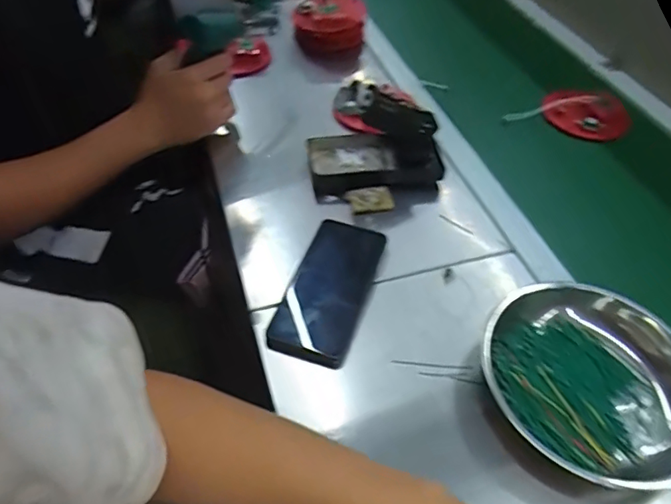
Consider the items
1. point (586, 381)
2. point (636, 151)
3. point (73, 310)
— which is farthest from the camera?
point (636, 151)

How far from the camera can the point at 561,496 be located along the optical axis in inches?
17.35

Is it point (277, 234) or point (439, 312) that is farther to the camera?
point (277, 234)

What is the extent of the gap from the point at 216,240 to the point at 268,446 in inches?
21.67

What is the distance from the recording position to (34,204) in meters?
0.641

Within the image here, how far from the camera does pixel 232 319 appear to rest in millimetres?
824

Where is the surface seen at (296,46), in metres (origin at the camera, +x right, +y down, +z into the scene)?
(-0.067, -0.353, 0.889)

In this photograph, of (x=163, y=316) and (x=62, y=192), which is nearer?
(x=62, y=192)

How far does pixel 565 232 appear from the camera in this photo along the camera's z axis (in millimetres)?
821

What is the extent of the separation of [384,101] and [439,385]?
1.053 feet

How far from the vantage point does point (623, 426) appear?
1.460 ft

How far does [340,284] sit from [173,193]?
439 millimetres

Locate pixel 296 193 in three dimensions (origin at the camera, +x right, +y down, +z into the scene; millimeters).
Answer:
(-69, -104, 912)

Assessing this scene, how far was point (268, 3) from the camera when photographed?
98.4cm

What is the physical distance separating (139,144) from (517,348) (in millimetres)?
502

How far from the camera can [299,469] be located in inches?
12.98

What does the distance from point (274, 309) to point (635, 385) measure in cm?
34.6

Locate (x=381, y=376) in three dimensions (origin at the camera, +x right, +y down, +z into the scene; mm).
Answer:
(42, 115, 478)

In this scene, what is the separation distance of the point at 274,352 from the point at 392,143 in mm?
321

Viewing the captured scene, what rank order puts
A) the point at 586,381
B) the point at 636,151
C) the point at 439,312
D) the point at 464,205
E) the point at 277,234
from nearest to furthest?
the point at 586,381 < the point at 439,312 < the point at 464,205 < the point at 636,151 < the point at 277,234

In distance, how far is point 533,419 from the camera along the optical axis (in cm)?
44.2

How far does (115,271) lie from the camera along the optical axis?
78.1cm

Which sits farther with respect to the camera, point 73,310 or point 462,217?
point 462,217
